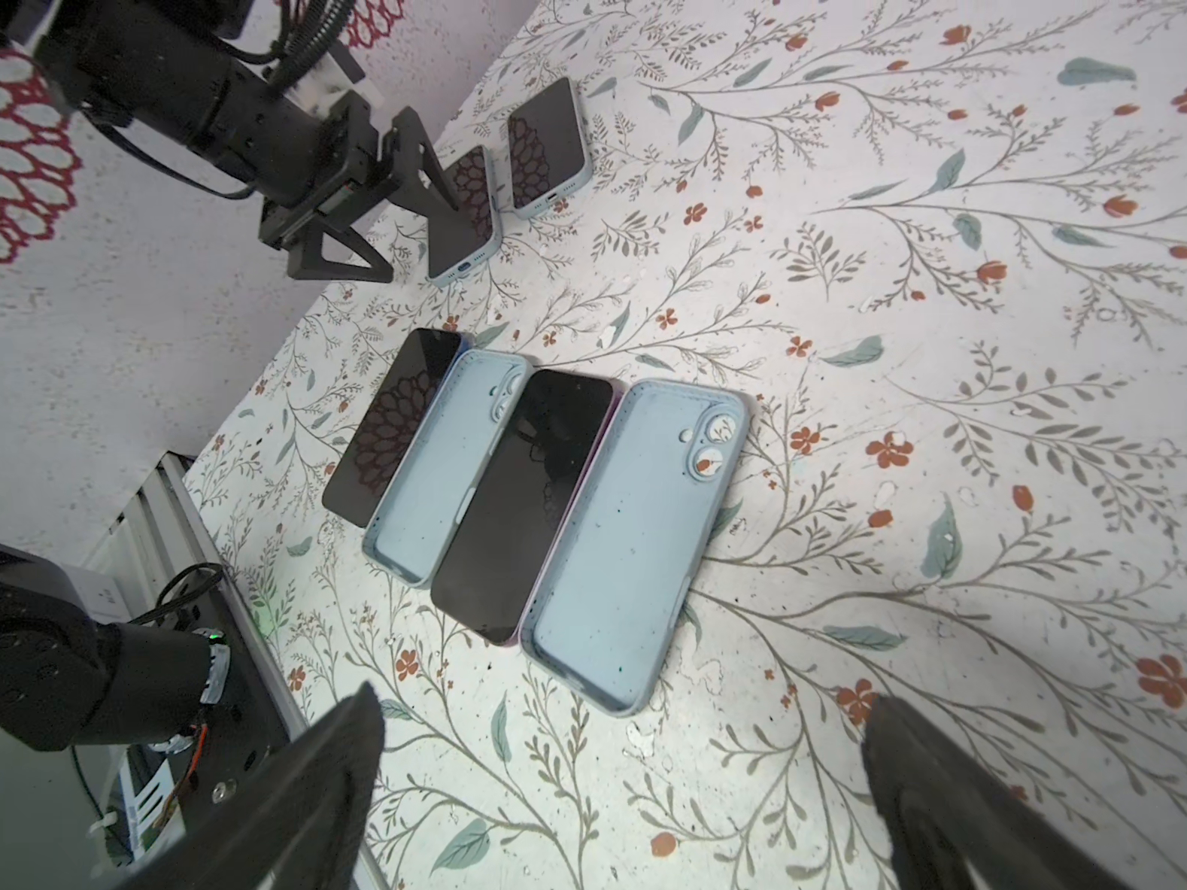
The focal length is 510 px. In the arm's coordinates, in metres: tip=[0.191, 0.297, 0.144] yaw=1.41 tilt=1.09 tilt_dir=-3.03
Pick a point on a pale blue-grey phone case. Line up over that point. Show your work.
Pale blue-grey phone case: pixel (608, 596)
Spot straight below the gripper: (778, 748)
Error right in the picture ≈ -0.071 m
Error up in the picture ≈ 0.062 m
Picture right, in the arm's axes = (cos(yaw), sin(yaw)) = (cos(1.41), sin(1.41)) = (0.160, 0.987)
Picture up, in the arm's axes = (-sin(yaw), cos(yaw)) = (-0.987, 0.160)
Move = error right × picture right + error up × picture up = -0.071 × (0.160, 0.987) + 0.062 × (-0.987, 0.160) = (-0.073, -0.060) m
Target = tip + move = (0.191, 0.297) + (-0.073, -0.060) = (0.118, 0.237) m
Length of the move = √((-0.073)² + (-0.060)²) = 0.094 m
Lined up before moving (within 0.02 m)? 0.094 ≥ 0.02, so no
